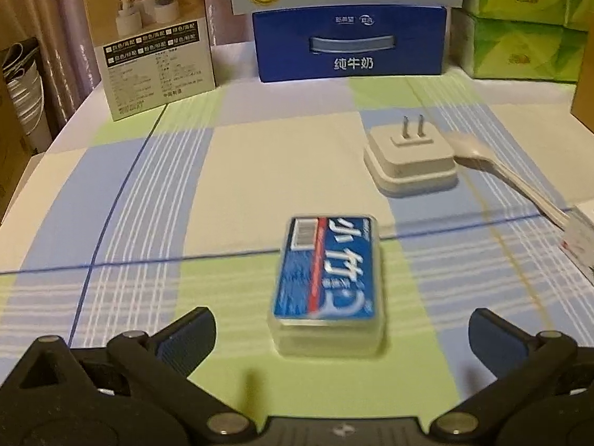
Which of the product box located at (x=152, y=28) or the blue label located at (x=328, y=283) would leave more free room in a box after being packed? The blue label.
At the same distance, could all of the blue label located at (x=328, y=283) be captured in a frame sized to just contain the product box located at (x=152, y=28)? Yes.
